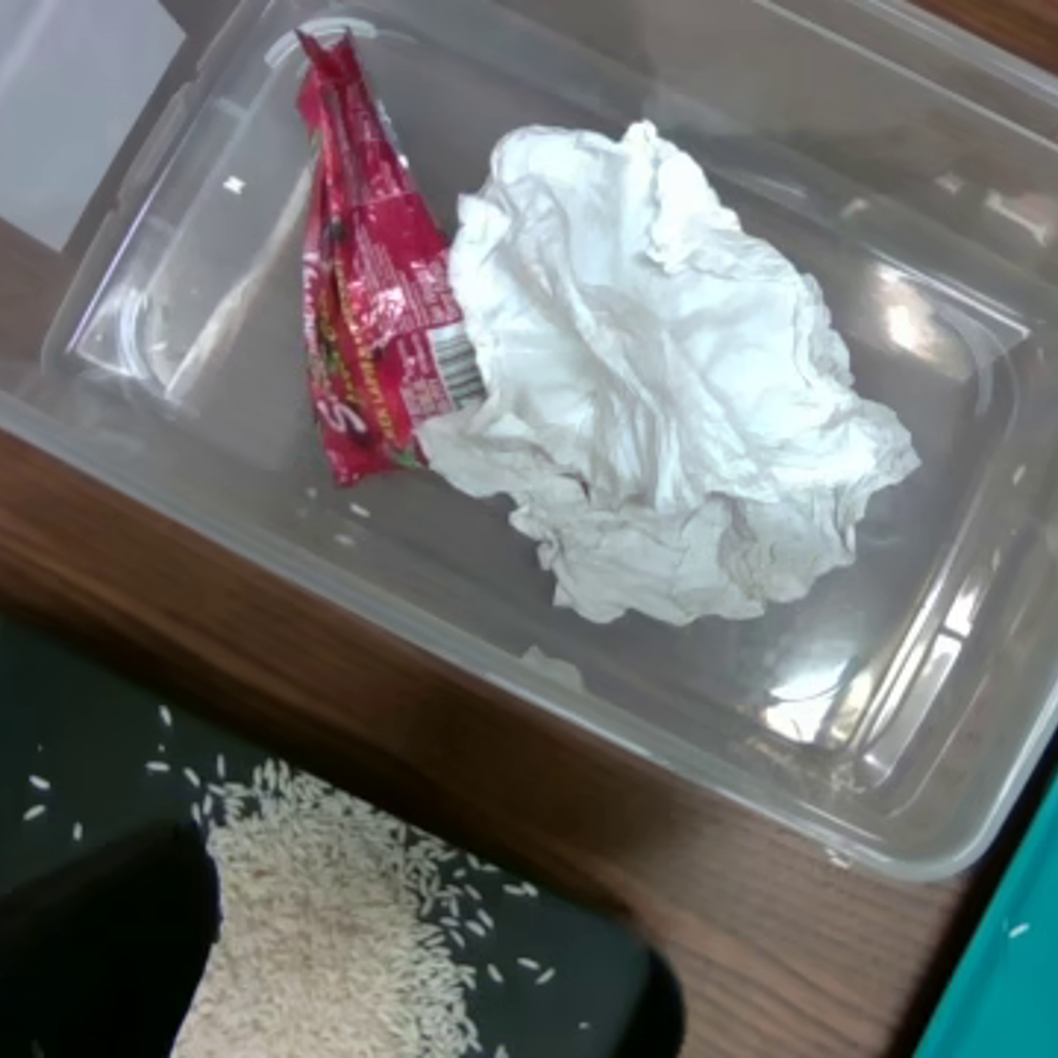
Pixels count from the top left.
After turning this image a quarter turn clockwise, is the white tissue below or above the red wrapper?
A: below B: above
Answer:
A
Would it be wrong to deny that the red wrapper is to the left of the white tissue, from the camera's perspective?
A: yes B: no
Answer:
A
